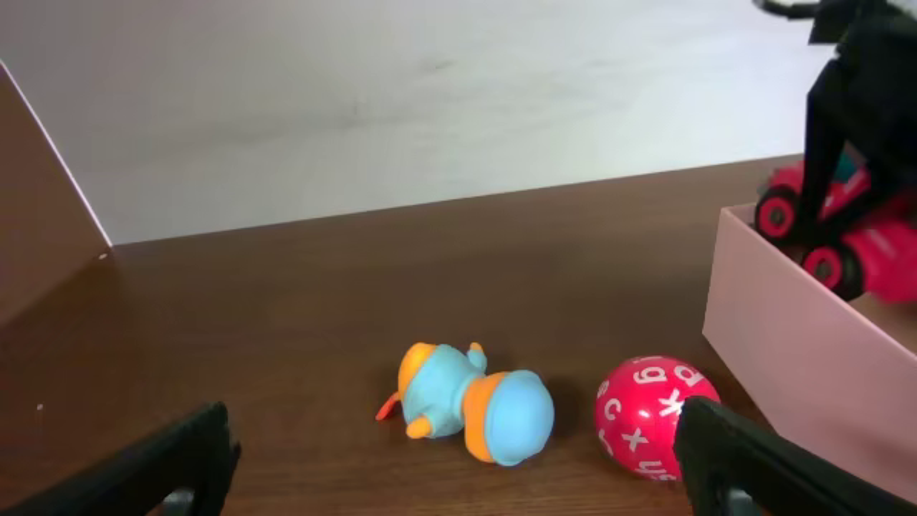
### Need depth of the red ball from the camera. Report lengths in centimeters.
23.7 centimeters

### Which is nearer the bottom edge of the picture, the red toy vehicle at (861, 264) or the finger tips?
the finger tips

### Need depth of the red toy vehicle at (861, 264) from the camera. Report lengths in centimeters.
22.1 centimeters

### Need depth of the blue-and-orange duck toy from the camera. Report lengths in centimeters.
25.3 centimeters

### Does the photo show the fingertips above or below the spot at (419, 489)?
above

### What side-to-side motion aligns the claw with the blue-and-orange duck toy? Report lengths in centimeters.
2.0 centimeters to the right

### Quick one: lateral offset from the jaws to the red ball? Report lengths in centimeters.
9.5 centimeters to the right

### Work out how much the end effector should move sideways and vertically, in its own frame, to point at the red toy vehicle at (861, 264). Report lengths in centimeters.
19.3 centimeters to the right / 2.7 centimeters down

